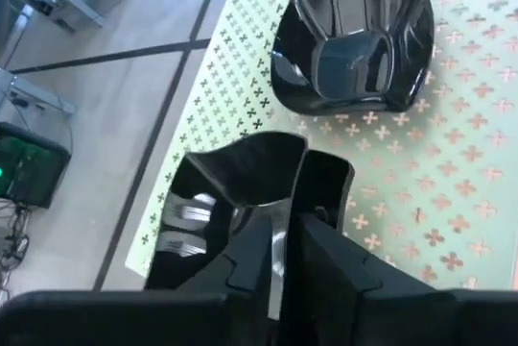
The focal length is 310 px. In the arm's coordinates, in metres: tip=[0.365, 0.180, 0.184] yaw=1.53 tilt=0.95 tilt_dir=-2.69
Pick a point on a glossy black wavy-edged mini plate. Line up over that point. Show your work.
Glossy black wavy-edged mini plate: pixel (236, 187)
Where the gripper would land: (339, 255)
Offset right in the picture ≈ -0.032 m
Offset up in the picture ≈ 0.029 m
Picture right, in the arm's axes = (cos(yaw), sin(yaw)) = (cos(1.53), sin(1.53)) = (0.041, 0.999)
Picture up, in the arm's axes = (-sin(yaw), cos(yaw)) = (-0.999, 0.041)
Move = offset right × picture right + offset up × picture up = -0.032 × (0.041, 0.999) + 0.029 × (-0.999, 0.041) = (-0.030, -0.031) m
New position = tip + move = (0.365, 0.180) + (-0.030, -0.031) = (0.335, 0.149) m
Length of the move = √((-0.030)² + (-0.031)²) = 0.043 m
Lined up before the move (within 0.02 m)? 0.043 ≥ 0.02, so no
